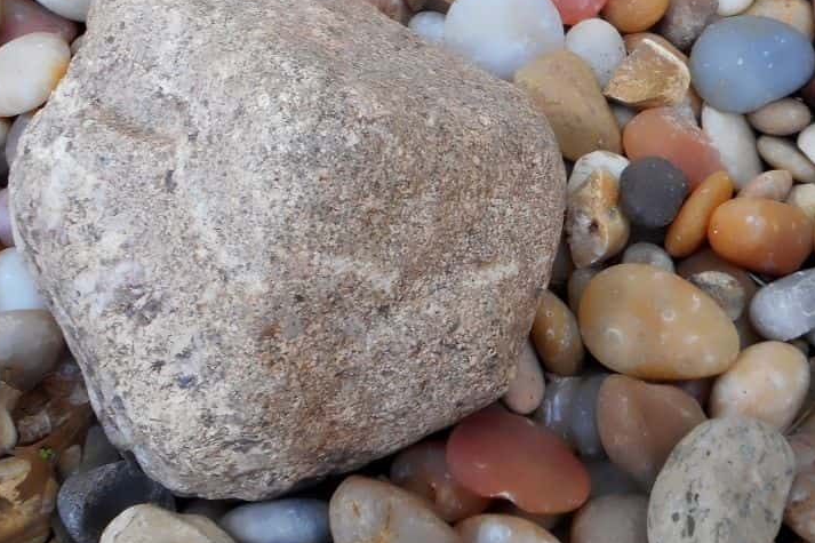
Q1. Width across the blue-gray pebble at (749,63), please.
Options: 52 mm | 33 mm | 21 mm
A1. 33 mm

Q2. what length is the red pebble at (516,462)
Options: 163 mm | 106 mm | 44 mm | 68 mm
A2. 44 mm

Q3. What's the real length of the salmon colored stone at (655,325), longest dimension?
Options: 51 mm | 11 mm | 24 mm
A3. 51 mm

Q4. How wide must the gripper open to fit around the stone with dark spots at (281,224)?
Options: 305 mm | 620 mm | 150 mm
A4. 150 mm

